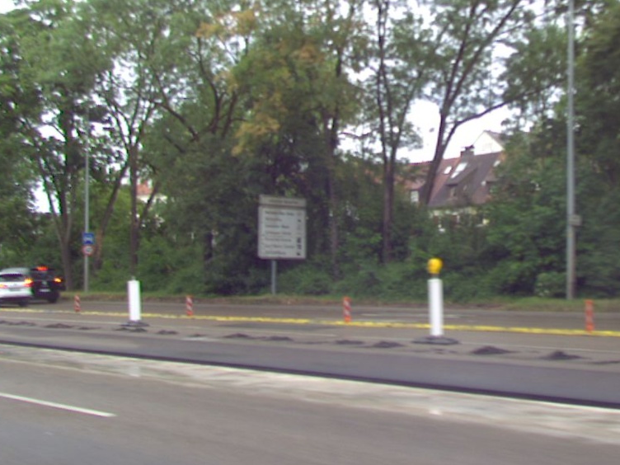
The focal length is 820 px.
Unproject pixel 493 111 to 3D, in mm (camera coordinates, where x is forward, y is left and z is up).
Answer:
(32813, -7397, 4702)

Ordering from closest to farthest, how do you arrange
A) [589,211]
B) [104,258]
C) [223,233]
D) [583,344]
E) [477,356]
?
[477,356] → [583,344] → [589,211] → [223,233] → [104,258]

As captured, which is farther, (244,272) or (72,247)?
(72,247)

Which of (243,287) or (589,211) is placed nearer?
(589,211)

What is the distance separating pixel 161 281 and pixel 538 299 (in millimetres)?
23622

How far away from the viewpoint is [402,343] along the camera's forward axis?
1693 cm

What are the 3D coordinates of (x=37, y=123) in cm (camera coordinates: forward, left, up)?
(5075, 1612, 629)

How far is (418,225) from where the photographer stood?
3254cm

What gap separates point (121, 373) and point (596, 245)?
685 inches

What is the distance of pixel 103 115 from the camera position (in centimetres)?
4825

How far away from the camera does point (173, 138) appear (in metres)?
39.3

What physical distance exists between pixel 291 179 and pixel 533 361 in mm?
30147

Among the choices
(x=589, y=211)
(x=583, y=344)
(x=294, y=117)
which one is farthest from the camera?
(x=294, y=117)

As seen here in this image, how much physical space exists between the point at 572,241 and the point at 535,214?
3.07 meters

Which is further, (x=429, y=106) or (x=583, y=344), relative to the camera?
(x=429, y=106)

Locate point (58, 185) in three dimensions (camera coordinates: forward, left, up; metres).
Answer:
(48.25, 14.17, 2.54)

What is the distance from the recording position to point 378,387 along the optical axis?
1123cm

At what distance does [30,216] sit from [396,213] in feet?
92.7

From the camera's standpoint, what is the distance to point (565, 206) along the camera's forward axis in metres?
26.7

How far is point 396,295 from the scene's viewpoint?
3109cm

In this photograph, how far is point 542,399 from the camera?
951 centimetres

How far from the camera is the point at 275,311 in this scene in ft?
109

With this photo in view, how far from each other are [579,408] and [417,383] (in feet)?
8.69
